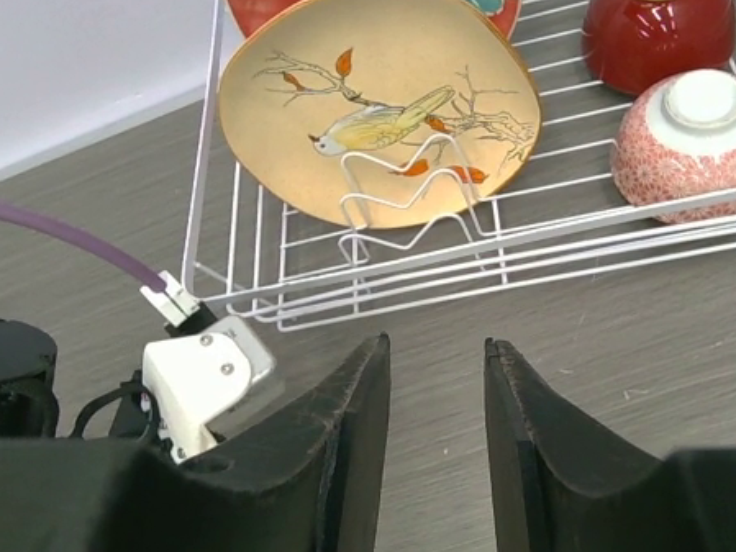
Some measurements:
Input: lateral delta fingertips to the red bowl at (663, 17)
Output: Right by 150 mm
Input: Distance the end effector must still advance to draw level with the bird-patterned plate at (371, 67)?
Output: 267 mm
Input: Relative to the gripper, how far over to the left or right is the bird-patterned plate at (371, 67)?
Output: Left by 43 mm
Input: Tell me how far into the scene the red bowl at (663, 17) sits, measured from the camera.
Output: 437 mm
